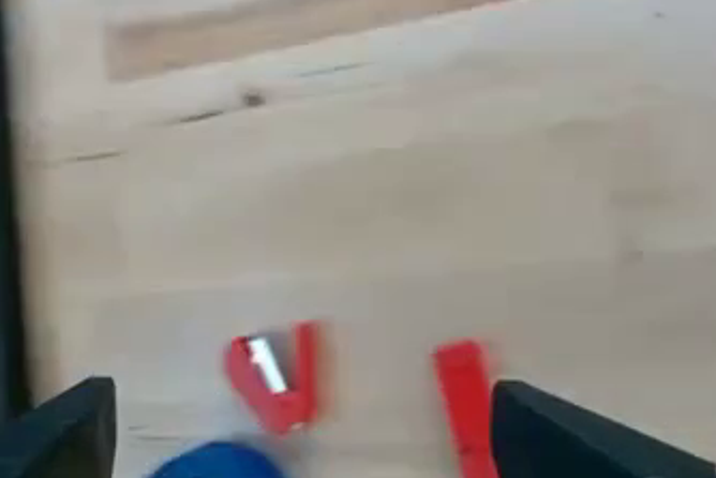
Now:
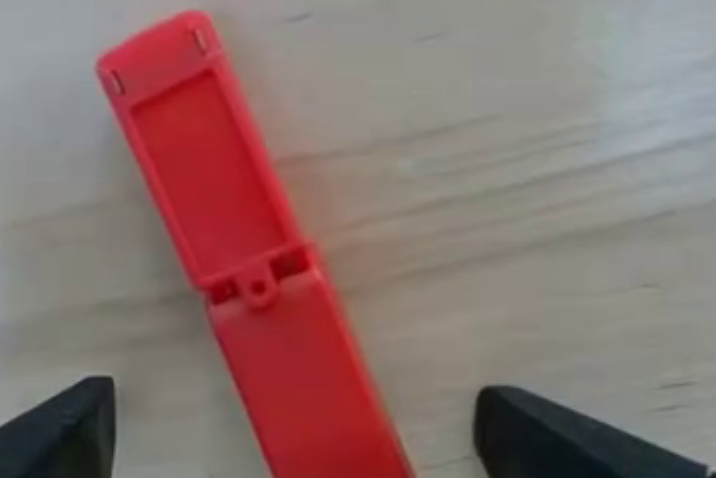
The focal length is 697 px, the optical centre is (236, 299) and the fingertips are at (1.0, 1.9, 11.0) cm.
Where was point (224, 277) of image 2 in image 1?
[468, 443]
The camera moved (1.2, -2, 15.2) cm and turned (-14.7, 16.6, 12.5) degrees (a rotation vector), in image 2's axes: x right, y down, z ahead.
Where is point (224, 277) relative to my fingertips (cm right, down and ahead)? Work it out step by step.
Same point in image 1: (468, 443)
Lens distortion: too large to triangulate
Estimated depth ~ 9.2 cm
Right of the camera = (x - centre x) * depth / focal length = (224 - 236) * 9.2 / 697 = -0.2 cm
Down from the camera = (y - centre y) * depth / focal length = (277 - 299) * 9.2 / 697 = -0.3 cm
From the fingertips = (right, down, depth) - fingertips = (-0.2, -0.3, 9.2) - (1.0, 1.9, 11.0) = (-1.2, -2.2, -1.8) cm
Would closing now pinch that exact spot? no
